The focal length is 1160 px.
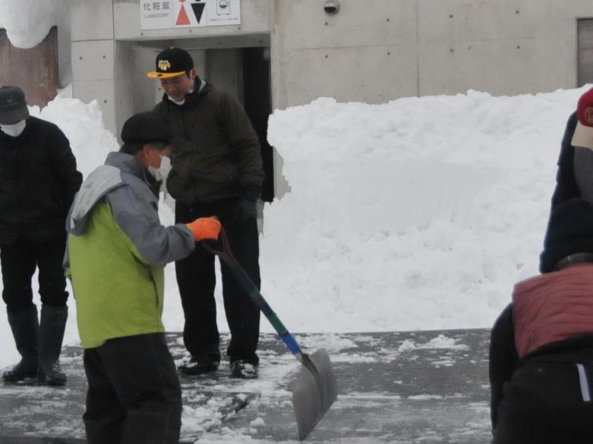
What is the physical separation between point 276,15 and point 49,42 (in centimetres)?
313

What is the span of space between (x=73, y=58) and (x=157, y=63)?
7.17 m

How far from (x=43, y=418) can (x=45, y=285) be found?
1.01 meters

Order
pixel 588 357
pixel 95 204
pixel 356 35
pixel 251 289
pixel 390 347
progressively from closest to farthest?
pixel 588 357 → pixel 95 204 → pixel 251 289 → pixel 390 347 → pixel 356 35

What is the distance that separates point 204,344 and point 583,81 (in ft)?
23.3

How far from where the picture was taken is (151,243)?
4203 millimetres

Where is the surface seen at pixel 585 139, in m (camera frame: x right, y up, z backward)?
(1.07, 0.31, -4.51)

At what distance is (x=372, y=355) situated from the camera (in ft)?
22.2

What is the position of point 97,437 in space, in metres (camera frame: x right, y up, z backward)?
(-0.77, -0.83, -4.45)

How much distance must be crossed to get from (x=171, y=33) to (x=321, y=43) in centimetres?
164

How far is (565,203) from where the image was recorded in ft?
10.2

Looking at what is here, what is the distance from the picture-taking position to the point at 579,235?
309 cm

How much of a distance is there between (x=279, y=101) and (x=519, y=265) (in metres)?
4.03

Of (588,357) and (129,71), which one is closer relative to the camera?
(588,357)

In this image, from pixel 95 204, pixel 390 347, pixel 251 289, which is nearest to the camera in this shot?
pixel 95 204

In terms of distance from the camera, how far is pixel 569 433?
280 centimetres

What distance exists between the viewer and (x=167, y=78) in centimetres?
614

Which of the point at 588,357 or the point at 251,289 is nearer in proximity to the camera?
the point at 588,357

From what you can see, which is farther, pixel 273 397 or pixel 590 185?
pixel 273 397

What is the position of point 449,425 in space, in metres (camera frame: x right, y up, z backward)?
(0.63, -0.85, -5.00)

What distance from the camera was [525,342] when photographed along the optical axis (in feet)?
9.74

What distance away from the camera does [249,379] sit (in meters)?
6.22

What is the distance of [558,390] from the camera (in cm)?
280
